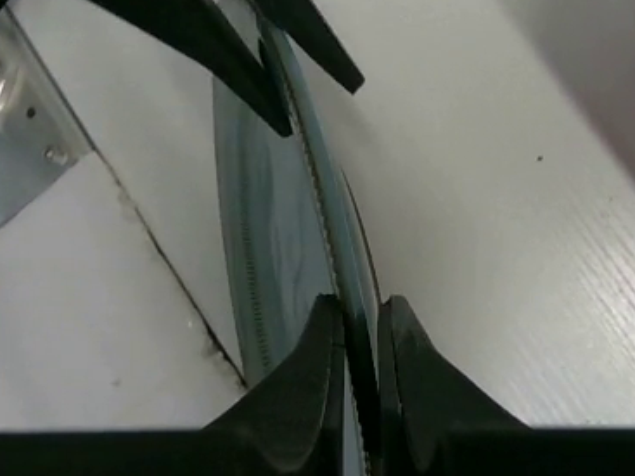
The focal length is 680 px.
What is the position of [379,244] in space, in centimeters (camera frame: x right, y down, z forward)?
(3.0, 0.3, 32.7)

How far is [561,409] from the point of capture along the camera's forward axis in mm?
299

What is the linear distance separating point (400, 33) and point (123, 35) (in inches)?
6.05

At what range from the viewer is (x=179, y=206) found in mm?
361

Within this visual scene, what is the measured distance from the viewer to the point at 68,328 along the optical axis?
0.375m

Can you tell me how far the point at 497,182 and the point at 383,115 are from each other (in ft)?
0.212

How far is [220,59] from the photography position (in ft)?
0.536

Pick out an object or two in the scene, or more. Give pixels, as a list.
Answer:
- plate [258, 246]

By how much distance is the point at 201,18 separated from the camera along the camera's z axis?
0.153m

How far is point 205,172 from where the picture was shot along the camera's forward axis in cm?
35.6

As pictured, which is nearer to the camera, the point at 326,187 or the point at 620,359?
the point at 326,187

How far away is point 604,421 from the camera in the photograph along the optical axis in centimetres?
29.3

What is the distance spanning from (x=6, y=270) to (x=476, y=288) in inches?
10.06

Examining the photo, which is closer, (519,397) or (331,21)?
(519,397)

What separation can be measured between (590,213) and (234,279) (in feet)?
0.559

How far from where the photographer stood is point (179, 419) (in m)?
0.353

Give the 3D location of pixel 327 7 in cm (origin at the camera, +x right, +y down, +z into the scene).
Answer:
(0.6, -11.6, 34.0)

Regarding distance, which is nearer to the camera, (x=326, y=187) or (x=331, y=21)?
(x=326, y=187)
